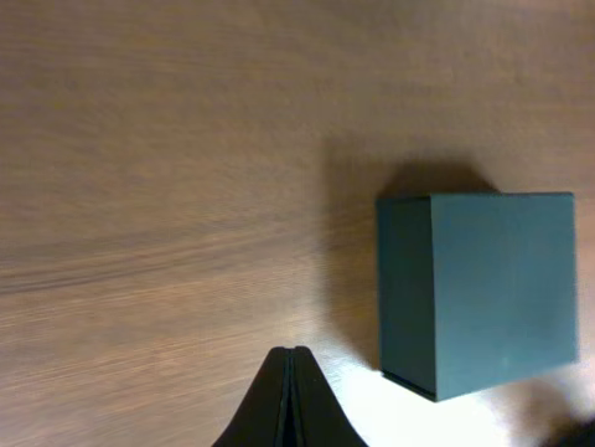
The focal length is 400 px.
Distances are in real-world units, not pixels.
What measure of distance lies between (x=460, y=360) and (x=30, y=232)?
0.371m

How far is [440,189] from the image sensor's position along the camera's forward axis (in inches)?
18.24

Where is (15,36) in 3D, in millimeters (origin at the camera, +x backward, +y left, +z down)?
(-299, 213, -141)

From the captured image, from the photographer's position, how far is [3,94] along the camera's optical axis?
0.295 metres

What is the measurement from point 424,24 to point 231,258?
1.128 ft

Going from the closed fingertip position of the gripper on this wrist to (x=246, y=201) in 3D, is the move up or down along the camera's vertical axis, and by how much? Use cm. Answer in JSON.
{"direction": "up", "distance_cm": 5.4}

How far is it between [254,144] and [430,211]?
16.9 centimetres

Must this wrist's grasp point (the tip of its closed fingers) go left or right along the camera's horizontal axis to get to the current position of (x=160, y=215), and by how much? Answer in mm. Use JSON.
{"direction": "left", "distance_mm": 114}

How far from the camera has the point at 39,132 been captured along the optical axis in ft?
0.996

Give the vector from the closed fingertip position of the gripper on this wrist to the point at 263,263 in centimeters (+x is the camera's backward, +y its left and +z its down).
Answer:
(-28.0, 3.0, 0.4)

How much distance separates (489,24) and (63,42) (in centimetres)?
47.4

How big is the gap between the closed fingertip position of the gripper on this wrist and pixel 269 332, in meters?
0.290

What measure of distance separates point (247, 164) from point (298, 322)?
15.7cm

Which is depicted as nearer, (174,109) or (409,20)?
(174,109)

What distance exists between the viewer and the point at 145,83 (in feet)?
1.101

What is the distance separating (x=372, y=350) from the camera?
422 millimetres

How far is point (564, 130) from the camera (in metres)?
0.555

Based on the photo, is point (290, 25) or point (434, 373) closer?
point (434, 373)

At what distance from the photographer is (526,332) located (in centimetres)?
39.5

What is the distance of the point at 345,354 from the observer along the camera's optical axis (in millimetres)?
409

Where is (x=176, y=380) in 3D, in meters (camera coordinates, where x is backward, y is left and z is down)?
(-0.341, 0.103, 0.134)

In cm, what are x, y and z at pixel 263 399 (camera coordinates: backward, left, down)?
(-6.8, 0.6, 3.0)

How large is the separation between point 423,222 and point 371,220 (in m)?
0.075

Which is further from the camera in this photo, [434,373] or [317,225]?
[317,225]

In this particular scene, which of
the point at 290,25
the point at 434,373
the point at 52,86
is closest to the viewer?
the point at 52,86

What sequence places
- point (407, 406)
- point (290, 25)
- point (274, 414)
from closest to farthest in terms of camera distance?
point (274, 414), point (290, 25), point (407, 406)

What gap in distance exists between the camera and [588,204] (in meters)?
0.574
